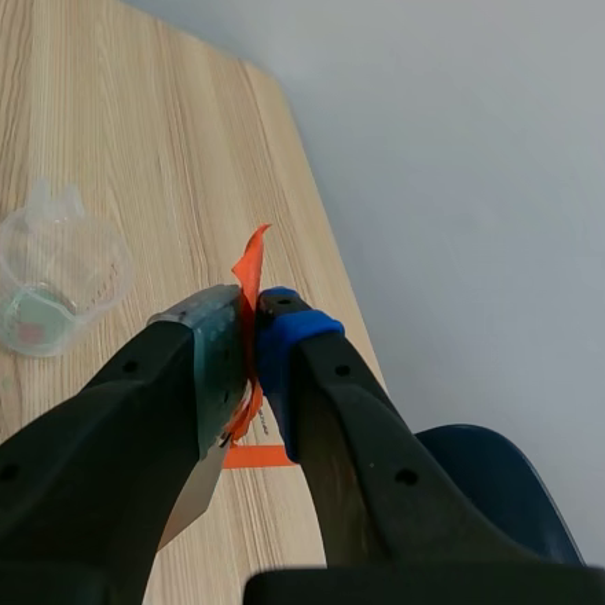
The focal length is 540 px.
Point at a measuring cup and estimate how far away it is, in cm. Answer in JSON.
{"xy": [65, 268], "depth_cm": 43.5}
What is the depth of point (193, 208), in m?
0.610
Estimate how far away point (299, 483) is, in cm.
48.2
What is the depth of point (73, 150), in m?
0.550
